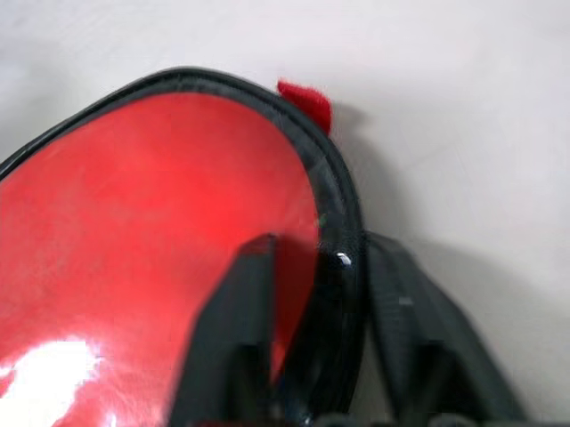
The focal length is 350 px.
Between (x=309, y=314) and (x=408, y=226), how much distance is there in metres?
0.05

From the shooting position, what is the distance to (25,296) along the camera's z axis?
12.4cm

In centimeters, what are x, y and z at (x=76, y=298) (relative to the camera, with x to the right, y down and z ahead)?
(-6.9, 2.9, 11.7)

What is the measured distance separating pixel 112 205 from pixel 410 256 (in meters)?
0.10

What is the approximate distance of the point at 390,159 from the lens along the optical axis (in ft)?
0.42

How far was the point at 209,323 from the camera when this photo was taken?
0.220 feet

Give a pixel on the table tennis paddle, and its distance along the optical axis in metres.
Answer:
[54,365], 0.109 metres

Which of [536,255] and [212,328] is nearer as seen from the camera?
[212,328]

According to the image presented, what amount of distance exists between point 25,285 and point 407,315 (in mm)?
132

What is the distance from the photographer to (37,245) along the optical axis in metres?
0.13

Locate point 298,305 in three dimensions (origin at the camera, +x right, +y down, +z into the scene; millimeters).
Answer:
(5, 23, 89)

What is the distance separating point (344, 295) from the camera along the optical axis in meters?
0.09

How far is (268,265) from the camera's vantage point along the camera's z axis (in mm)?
76

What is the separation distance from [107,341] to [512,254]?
0.12 metres

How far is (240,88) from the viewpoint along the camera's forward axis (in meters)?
0.13

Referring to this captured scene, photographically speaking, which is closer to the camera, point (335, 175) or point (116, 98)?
point (335, 175)

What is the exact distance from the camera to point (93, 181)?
0.14 m

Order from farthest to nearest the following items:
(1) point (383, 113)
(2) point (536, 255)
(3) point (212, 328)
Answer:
(1) point (383, 113) → (2) point (536, 255) → (3) point (212, 328)
